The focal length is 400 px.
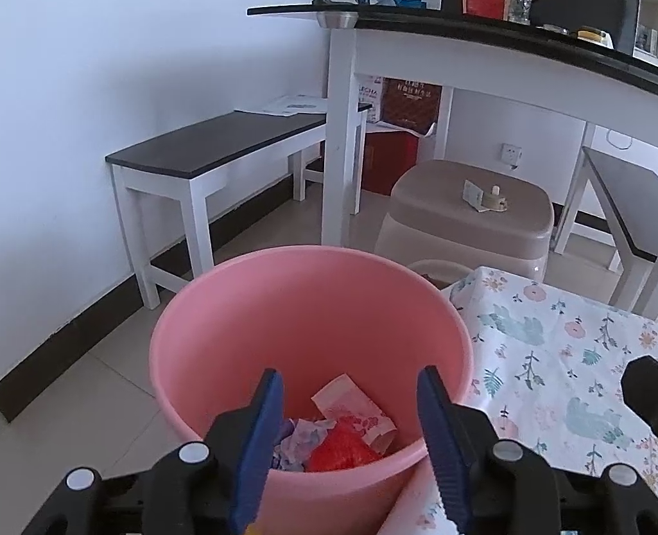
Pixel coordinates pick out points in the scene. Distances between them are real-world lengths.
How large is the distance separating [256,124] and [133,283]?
55.5 centimetres

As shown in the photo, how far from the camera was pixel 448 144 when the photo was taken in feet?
5.502

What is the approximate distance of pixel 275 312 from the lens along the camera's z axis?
35.7 cm

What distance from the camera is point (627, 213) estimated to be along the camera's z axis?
0.668 meters

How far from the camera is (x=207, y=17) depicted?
94.5cm

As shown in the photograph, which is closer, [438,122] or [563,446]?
[563,446]

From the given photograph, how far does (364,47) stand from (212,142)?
1.570ft

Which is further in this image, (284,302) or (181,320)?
(284,302)

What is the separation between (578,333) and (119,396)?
0.901 m

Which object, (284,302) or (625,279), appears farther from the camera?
(625,279)

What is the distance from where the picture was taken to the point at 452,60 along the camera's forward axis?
0.490 metres

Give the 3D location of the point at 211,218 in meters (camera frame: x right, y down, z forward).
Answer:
(-0.399, -0.168, 1.299)

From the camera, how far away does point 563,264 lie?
4.408ft

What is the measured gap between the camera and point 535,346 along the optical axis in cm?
30.7

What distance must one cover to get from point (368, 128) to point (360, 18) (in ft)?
3.834

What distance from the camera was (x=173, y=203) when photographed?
3.576 feet

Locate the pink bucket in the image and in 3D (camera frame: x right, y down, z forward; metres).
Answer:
(239, 318), at (-0.079, 0.044, 0.338)

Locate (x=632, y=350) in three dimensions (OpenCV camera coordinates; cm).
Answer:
(29.2, 7.9, 29.5)
